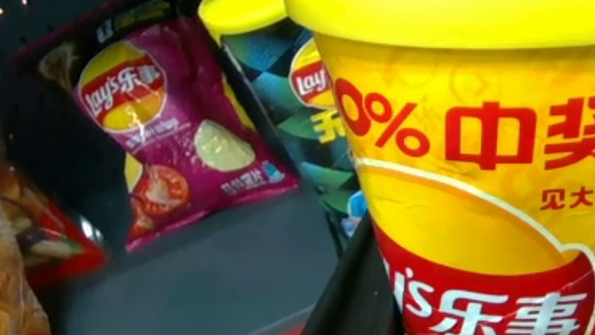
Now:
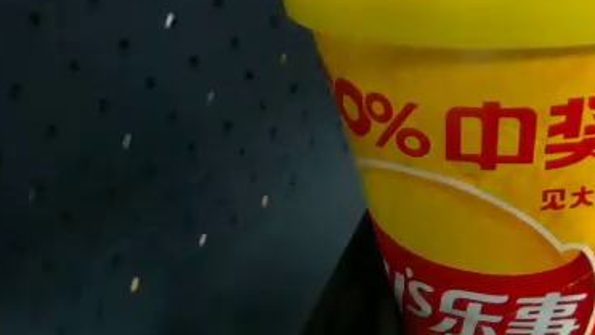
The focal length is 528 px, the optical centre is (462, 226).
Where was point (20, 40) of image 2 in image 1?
out of view
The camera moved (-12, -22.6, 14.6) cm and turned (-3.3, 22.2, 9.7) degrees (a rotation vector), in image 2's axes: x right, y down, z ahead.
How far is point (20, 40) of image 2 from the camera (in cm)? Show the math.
In image 1: out of view, so can't triangulate
Depth ≈ 24.0 cm
